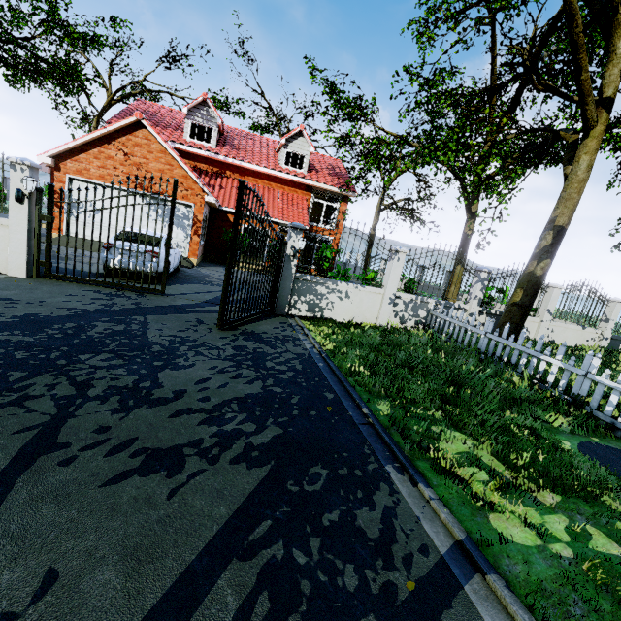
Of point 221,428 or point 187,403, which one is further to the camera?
point 187,403

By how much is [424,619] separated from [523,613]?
27.3 inches

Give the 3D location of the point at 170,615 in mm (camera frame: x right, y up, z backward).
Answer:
(-738, -1607, -1635)

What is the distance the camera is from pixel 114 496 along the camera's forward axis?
88.1 inches

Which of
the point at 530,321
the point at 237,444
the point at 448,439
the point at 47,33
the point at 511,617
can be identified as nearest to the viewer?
the point at 511,617

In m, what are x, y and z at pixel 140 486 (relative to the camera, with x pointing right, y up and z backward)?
(-1.30, -1.34, -2.36)

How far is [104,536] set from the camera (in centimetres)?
195

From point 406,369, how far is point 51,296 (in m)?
7.17

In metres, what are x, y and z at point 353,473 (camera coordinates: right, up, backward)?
(0.42, -1.59, -3.02)

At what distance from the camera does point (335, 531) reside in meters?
2.34

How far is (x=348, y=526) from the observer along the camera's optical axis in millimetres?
2410

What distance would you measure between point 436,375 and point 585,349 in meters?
9.39

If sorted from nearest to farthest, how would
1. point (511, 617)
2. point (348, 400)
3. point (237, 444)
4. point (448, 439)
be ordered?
point (511, 617)
point (237, 444)
point (448, 439)
point (348, 400)

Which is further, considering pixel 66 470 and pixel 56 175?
pixel 56 175

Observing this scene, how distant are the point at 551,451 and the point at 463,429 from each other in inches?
41.5

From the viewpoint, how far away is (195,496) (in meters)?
2.38

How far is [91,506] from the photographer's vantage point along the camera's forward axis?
83.5 inches

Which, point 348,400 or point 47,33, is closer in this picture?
point 348,400

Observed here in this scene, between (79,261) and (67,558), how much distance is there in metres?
11.0

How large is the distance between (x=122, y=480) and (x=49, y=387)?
171cm

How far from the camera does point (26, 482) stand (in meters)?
2.19

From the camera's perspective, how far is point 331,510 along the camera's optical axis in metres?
2.52

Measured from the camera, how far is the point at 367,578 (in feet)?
6.70
